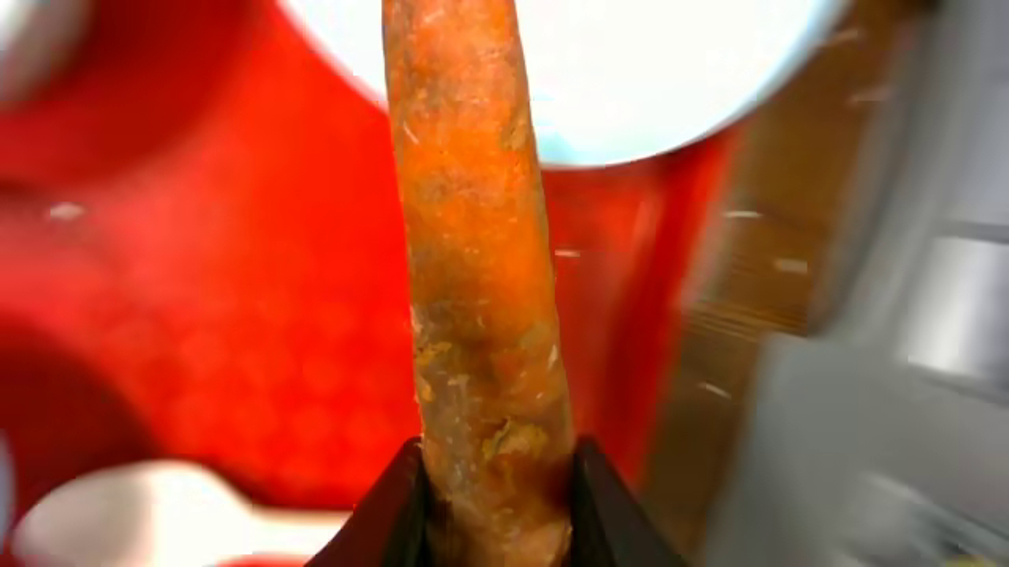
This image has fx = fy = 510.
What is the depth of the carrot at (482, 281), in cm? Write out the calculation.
Physical span ≈ 2.2 cm
Edges: (412, 288), (553, 275)
Span in the image = √((553 - 412)² + (288 - 275)²) = 142 px
Depth = focal length × physical span / span in the image = 510 × 2.2 / 142 = 7.9 cm
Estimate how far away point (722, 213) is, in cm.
19.0
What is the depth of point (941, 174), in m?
0.173
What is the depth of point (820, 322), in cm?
20.5
